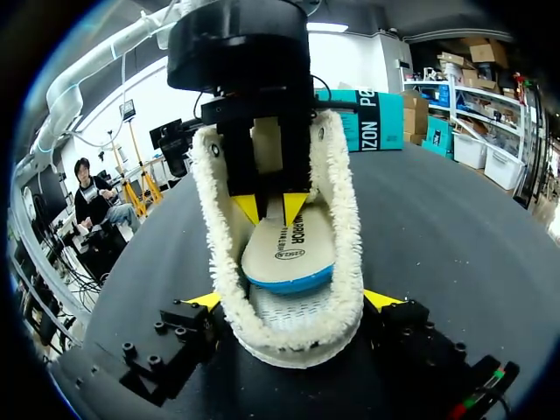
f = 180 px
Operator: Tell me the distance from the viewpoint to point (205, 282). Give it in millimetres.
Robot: Around 131 millimeters.
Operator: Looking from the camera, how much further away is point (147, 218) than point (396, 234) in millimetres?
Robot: Around 107 millimeters.
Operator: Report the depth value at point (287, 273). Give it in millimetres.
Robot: Around 93 millimeters.
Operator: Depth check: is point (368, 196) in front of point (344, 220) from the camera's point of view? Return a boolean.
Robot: False
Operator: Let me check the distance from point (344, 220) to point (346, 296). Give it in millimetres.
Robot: Around 34 millimeters.
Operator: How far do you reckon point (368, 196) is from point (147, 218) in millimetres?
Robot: Around 354 millimeters.
